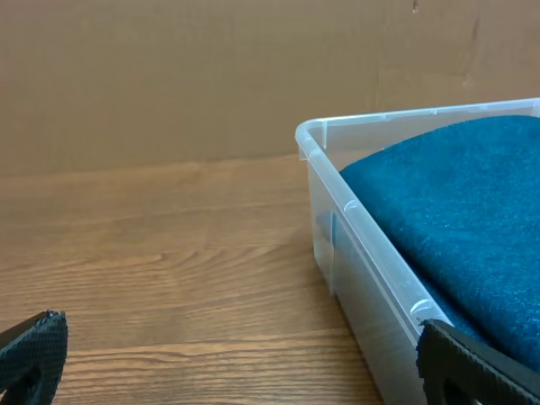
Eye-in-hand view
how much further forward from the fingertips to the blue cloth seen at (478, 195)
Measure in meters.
That'd be 0.14 m.

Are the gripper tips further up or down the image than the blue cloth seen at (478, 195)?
The gripper tips are further down in the image.

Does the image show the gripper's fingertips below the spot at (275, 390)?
No.

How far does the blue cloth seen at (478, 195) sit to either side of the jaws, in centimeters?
Should be 15 cm right.

